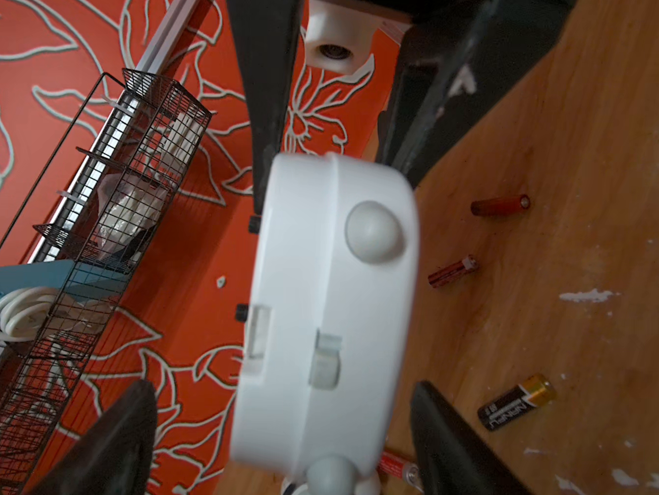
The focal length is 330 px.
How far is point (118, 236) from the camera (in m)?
0.403
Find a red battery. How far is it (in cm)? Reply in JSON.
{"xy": [507, 205], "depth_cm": 27.8}
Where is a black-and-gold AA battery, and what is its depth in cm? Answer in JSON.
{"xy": [533, 391], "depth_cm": 20.1}
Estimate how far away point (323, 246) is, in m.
0.074
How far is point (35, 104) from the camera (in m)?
0.501
